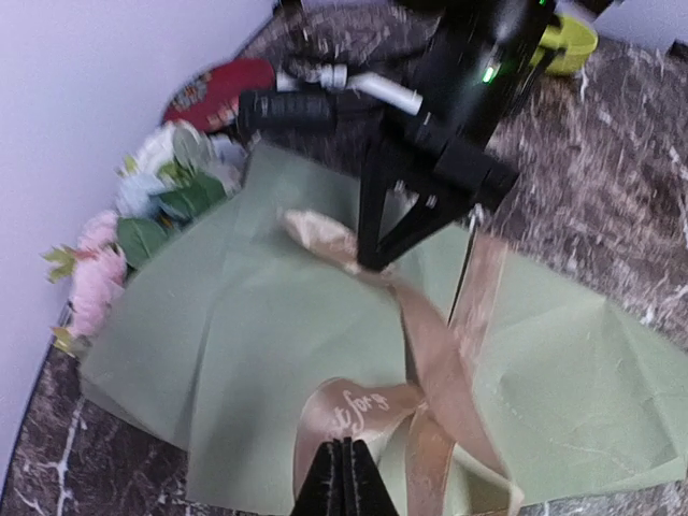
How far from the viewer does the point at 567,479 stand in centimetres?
17.2

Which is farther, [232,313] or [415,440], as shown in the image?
[232,313]

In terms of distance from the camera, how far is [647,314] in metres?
0.215

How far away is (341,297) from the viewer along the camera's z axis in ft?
0.740

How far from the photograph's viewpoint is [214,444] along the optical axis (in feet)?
0.558

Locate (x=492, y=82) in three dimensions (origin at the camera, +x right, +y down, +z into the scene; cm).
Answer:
(8.1, -9.1, 16.2)

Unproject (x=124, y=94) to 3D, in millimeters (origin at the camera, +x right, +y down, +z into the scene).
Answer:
(-259, -203, 371)

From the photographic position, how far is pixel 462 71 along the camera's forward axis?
0.535 feet

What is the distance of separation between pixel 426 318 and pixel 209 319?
0.436 feet

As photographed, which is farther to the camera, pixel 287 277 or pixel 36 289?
pixel 36 289

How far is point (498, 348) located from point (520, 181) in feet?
0.524

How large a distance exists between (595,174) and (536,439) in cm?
24.5

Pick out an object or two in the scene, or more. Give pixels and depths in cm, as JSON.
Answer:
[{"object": "sage-green paper", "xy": [204, 323], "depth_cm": 21.3}]

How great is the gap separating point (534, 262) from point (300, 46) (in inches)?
16.94

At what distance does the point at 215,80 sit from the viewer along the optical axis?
0.451 meters

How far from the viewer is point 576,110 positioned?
1.052ft

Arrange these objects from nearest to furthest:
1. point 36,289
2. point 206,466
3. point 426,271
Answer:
point 206,466 → point 426,271 → point 36,289

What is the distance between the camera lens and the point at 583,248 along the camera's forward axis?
0.832 ft
